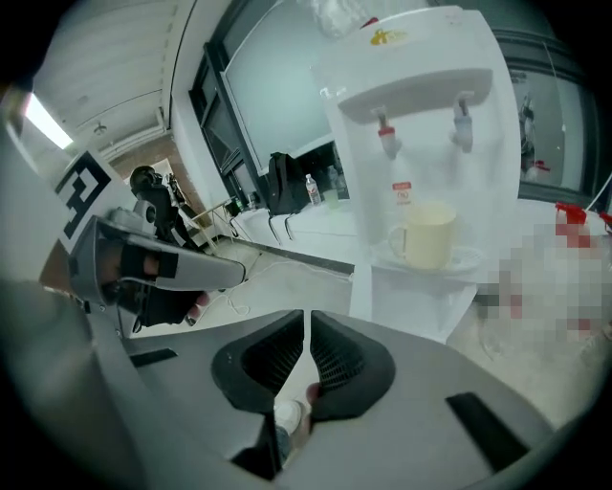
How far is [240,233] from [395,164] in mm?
1874

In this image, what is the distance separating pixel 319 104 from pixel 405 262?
1.002 metres

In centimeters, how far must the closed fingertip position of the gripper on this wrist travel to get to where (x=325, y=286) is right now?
78.1

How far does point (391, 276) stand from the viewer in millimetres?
311

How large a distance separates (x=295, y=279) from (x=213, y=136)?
222.6cm

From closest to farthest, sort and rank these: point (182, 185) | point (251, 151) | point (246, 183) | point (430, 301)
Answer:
point (430, 301) → point (251, 151) → point (246, 183) → point (182, 185)

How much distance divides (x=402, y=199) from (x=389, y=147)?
0.108m

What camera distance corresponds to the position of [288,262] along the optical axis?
120.4 cm

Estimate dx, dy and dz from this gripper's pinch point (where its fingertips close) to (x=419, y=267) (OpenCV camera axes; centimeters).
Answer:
(19.3, -0.5, 9.7)

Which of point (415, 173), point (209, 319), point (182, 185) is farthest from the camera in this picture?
point (182, 185)

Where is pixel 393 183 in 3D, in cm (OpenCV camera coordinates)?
(16.0, -10.3, 23.7)

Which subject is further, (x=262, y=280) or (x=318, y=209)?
(x=262, y=280)

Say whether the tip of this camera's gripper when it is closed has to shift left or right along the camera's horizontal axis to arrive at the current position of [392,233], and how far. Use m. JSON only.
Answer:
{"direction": "right", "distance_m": 0.144}

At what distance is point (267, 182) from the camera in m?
1.456

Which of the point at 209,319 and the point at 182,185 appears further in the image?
the point at 182,185

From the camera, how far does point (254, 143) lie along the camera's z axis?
1.233m

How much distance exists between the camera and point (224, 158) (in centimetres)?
170.6

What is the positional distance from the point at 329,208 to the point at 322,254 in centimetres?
29.3

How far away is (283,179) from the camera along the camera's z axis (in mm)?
983

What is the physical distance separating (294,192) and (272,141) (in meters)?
0.572

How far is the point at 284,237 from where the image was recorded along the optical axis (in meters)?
1.100

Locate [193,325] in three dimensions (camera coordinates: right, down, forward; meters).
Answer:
(-0.875, 0.672, 0.842)

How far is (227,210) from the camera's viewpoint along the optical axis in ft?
6.239

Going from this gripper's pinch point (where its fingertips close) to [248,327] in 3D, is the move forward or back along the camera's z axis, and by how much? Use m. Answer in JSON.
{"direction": "back", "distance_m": 0.033}

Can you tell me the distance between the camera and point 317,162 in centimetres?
102.7

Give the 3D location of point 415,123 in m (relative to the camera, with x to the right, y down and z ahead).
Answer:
(0.170, -0.181, 0.159)

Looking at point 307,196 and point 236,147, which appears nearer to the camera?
point 307,196
